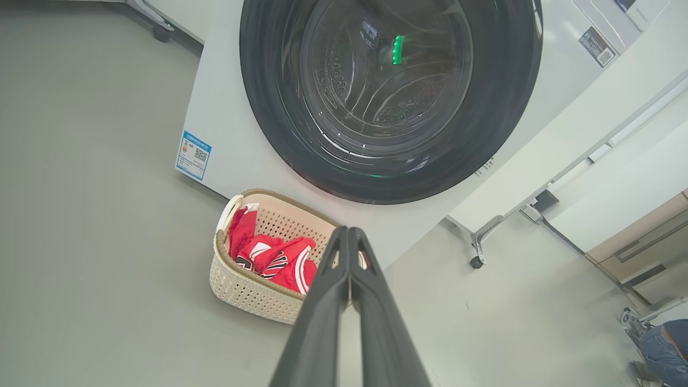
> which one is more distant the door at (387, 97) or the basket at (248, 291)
That's the door.
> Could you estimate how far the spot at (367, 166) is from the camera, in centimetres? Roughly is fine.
Maybe 53 centimetres.
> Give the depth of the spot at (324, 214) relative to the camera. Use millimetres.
Roughly 637 millimetres from the viewpoint.
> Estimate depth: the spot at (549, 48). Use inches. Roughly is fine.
Around 16 inches.
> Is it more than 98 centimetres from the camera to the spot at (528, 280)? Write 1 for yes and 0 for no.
1
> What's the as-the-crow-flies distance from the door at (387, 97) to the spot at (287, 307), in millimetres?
approx 446 millimetres
